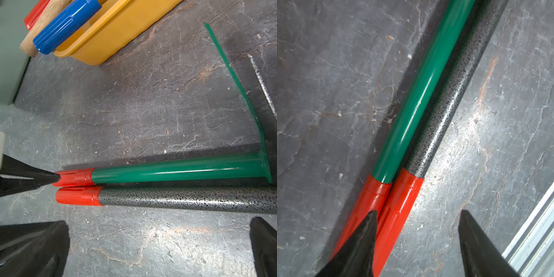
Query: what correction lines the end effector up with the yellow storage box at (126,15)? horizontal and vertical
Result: Left 4.2 centimetres; up 10.7 centimetres
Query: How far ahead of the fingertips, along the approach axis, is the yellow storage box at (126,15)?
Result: 21.1 centimetres
